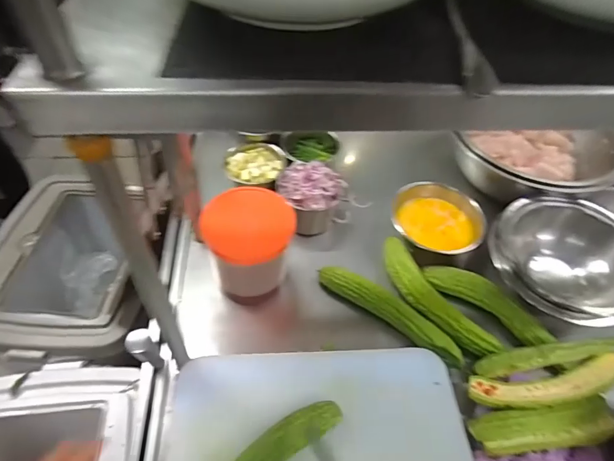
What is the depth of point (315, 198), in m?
0.767
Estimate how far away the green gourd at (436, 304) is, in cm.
68.9
